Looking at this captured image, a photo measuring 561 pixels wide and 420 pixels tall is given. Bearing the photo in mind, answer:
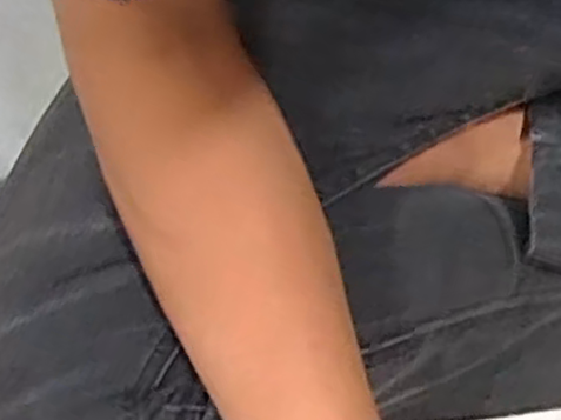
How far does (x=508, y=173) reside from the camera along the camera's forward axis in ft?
1.558

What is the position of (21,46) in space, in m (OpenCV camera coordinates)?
(-0.187, -0.118, 0.573)

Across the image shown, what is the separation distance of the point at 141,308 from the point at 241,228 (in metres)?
0.072

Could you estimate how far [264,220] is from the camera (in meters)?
0.338

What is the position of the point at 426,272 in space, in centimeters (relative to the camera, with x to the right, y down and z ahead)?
(6.9, 2.9, 42.4)

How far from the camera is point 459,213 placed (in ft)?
1.447

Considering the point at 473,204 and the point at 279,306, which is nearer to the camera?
the point at 279,306

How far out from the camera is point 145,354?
0.370 metres

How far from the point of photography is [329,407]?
34.7 centimetres

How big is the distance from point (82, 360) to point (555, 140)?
26.9cm

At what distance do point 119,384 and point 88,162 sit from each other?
0.102m

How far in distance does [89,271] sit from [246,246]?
81 mm

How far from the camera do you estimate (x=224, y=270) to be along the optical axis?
329mm

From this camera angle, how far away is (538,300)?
1.485 ft

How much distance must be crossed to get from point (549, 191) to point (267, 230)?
182 mm

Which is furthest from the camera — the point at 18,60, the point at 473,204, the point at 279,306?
the point at 18,60

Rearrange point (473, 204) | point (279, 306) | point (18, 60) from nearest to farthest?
1. point (279, 306)
2. point (473, 204)
3. point (18, 60)

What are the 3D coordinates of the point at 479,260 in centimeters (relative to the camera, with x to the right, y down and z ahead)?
(9.7, 2.4, 43.7)

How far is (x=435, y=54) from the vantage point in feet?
1.372

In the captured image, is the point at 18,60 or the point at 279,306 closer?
the point at 279,306

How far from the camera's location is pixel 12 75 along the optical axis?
1.849 ft

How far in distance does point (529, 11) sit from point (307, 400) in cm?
21.7
